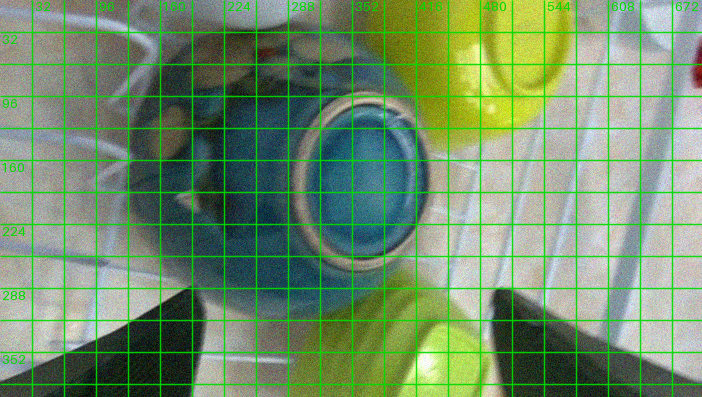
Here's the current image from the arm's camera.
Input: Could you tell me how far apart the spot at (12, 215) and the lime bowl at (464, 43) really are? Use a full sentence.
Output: From the spot at (12, 215) to the lime bowl at (464, 43) it is 0.192 m.
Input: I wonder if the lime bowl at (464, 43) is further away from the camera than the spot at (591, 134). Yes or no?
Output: no
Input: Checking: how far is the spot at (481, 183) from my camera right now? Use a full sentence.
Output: Seen from the camera, the spot at (481, 183) lies at a depth of 0.353 m.
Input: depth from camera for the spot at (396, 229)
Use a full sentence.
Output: The camera sees the spot at (396, 229) at a depth of 0.189 m.
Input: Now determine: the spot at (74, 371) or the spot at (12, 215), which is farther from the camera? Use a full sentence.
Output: Of the spot at (74, 371) and the spot at (12, 215), the more distant from the viewpoint is the spot at (12, 215).
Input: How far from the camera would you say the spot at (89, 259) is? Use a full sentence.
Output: Along the camera's viewing axis, the spot at (89, 259) is 0.217 m out.
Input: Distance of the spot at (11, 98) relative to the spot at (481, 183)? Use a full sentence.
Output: The vector from the spot at (481, 183) to the spot at (11, 98) has a length of 0.264 m.
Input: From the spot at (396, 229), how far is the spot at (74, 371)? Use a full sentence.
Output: The estimated distance from the spot at (74, 371) to the spot at (396, 229) is 0.121 m.
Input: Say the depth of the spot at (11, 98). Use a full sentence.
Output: The spot at (11, 98) has a depth from the camera of 0.198 m.
